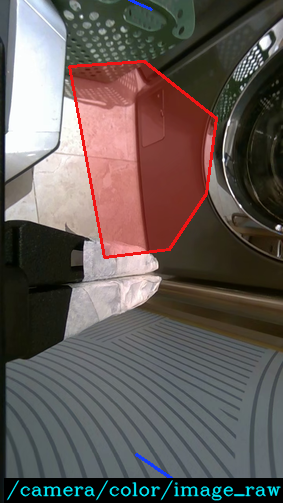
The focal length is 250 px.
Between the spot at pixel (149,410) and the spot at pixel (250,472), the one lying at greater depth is the spot at pixel (149,410).
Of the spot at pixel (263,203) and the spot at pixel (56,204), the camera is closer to the spot at pixel (263,203).
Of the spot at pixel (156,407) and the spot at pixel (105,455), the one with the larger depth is the spot at pixel (156,407).
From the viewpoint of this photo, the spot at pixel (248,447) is 6.4 inches away.
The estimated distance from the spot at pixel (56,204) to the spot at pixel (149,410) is 25.9 inches.
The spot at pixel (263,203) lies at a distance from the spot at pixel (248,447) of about 22.4 inches.
